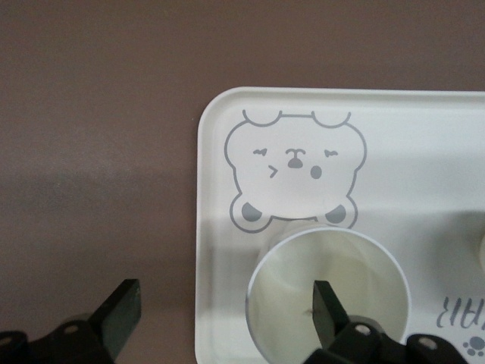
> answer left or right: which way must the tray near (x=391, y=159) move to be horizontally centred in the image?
Left.
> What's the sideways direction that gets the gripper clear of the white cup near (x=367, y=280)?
Left.
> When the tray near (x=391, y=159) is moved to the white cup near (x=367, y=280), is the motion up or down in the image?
Down.
